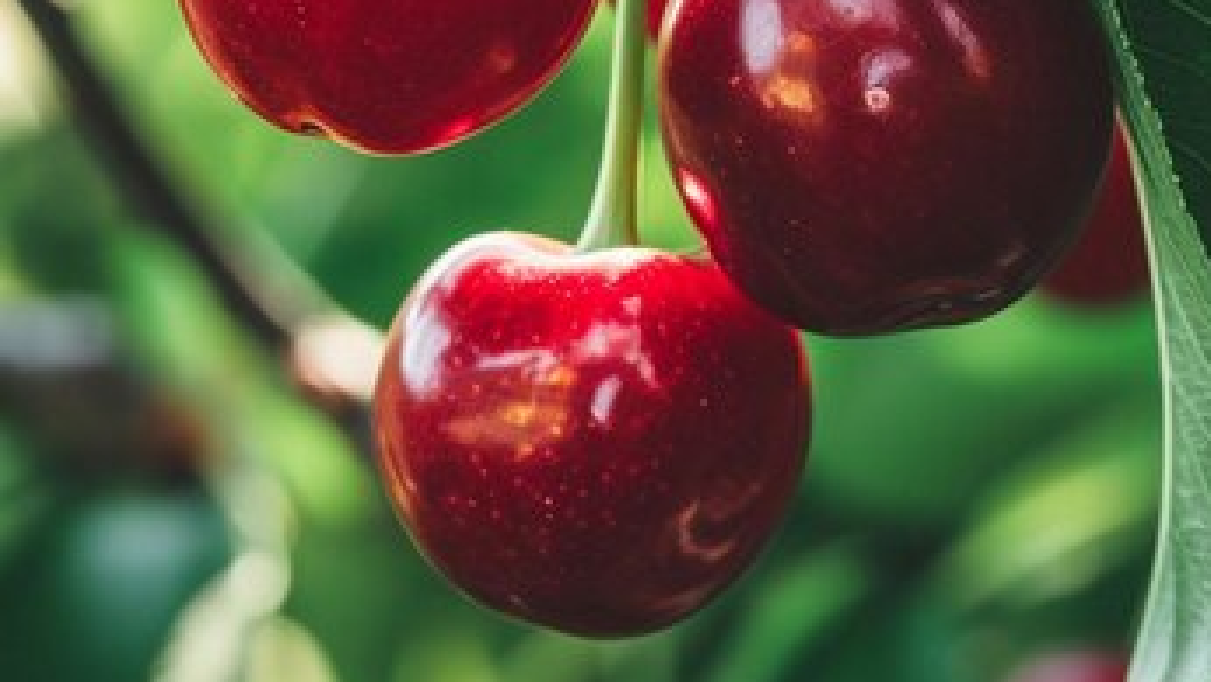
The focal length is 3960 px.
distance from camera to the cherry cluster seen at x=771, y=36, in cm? 20.1 centimetres
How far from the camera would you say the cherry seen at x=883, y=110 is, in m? 0.201 metres
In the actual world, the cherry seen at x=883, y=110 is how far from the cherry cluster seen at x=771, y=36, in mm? 7 millimetres
